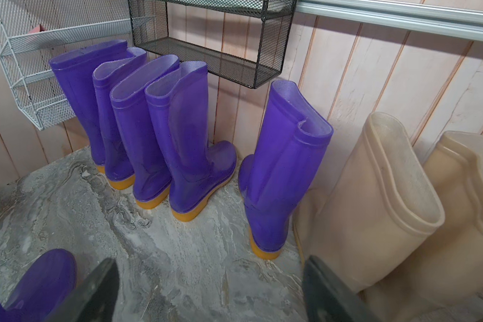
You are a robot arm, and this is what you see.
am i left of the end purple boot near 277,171 yes
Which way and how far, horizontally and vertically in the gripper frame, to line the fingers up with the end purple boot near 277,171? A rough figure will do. The in-plane displacement from the gripper axis to the end purple boot near 277,171 amounts to 9 centimetres to the right and 10 centimetres down.
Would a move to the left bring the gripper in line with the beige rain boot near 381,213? no
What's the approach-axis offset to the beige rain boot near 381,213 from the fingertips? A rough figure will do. Along the tool axis, the beige rain boot near 381,213 sits beyond the tool tip by 12 centimetres.
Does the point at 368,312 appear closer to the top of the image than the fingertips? No.
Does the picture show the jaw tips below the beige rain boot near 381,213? Yes.
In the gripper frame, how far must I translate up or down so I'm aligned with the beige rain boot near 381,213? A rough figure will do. In the end effector's frame, the vertical correction needed to align with the beige rain boot near 381,213 is 9 centimetres down.
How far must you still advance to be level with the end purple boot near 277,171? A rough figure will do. For the fingertips to be even with the end purple boot near 277,171, the arm must advance 21 centimetres.
